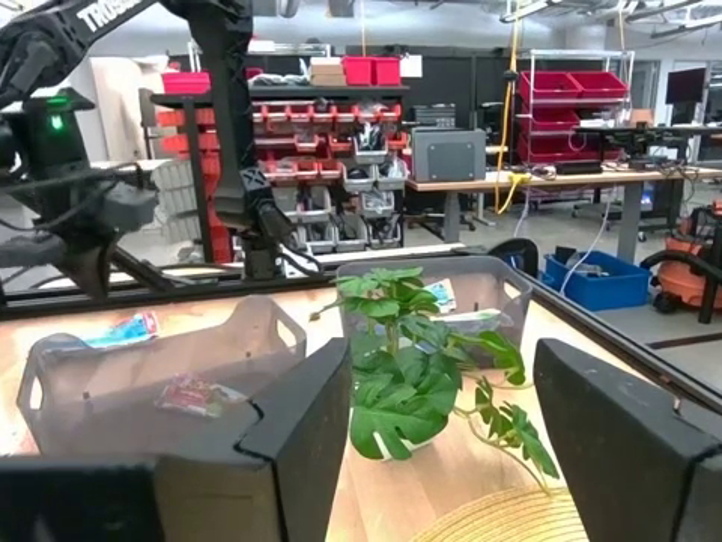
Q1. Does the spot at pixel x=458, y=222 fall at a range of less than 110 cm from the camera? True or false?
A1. False.

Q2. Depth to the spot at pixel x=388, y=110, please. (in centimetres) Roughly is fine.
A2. The spot at pixel x=388, y=110 sits about 231 cm away.

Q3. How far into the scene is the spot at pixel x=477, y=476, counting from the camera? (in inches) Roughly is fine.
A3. Depth: 13 in.

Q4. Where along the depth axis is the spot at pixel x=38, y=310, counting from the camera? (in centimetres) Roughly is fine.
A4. The camera is 69 cm from the spot at pixel x=38, y=310.

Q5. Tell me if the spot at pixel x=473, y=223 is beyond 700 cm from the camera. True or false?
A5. False.

